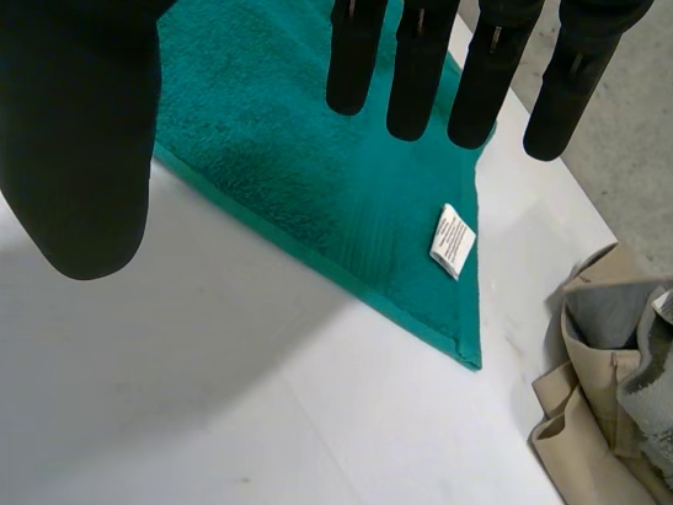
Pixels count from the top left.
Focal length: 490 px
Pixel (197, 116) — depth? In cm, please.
20.3cm from the camera.
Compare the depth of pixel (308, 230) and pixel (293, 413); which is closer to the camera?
Pixel (293, 413) is closest.
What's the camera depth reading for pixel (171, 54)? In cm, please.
Approximately 20.8cm.
